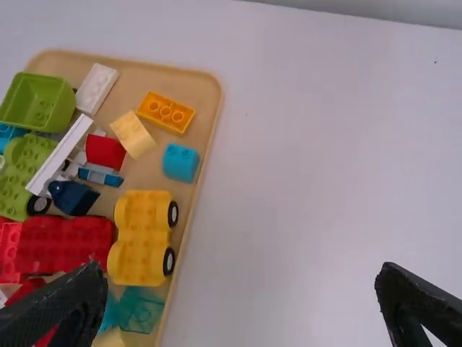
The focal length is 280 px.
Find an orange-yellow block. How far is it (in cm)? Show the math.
Pixel: (169, 115)
Edges: (141, 102), (189, 124)
Apparent span = sqrt((189 - 141)**2 + (124 - 102)**2) = 53 px
Physical span ~ 6.3 cm
Depth = focal length * physical span / apparent span = 280 * 6.3 / 53 = 33.3 cm
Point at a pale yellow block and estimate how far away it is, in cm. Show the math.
Pixel: (133, 136)
Edges: (120, 117), (145, 152)
Apparent span = sqrt((145 - 120)**2 + (152 - 117)**2) = 43 px
Physical span ~ 4.8 cm
Depth = focal length * physical span / apparent span = 280 * 4.8 / 43 = 31.3 cm
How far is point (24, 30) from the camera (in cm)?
39.6
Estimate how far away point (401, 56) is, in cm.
34.6
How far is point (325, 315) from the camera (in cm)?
27.6
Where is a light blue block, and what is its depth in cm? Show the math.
Pixel: (180, 160)
Edges: (162, 158), (197, 168)
Apparent span = sqrt((197 - 162)**2 + (168 - 158)**2) = 36 px
Physical span ~ 3.9 cm
Depth = focal length * physical span / apparent span = 280 * 3.9 / 36 = 30.3 cm
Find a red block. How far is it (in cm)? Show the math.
Pixel: (105, 151)
Edges: (86, 146), (124, 157)
Apparent span = sqrt((124 - 86)**2 + (157 - 146)**2) = 40 px
Physical span ~ 4.2 cm
Depth = focal length * physical span / apparent span = 280 * 4.2 / 40 = 29.4 cm
